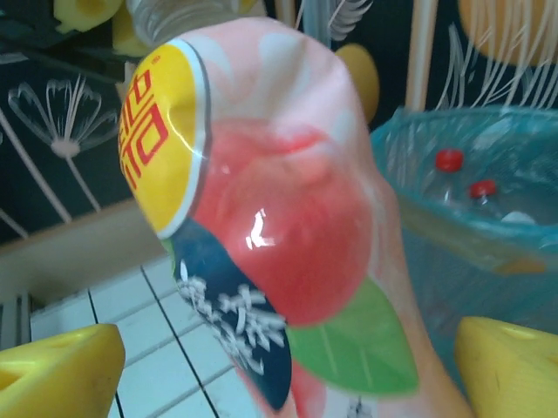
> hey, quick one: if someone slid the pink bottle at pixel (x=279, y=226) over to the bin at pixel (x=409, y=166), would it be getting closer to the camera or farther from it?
Farther.
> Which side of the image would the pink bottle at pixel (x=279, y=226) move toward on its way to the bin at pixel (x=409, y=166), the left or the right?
Right.
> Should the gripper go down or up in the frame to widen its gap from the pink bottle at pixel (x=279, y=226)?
Down.
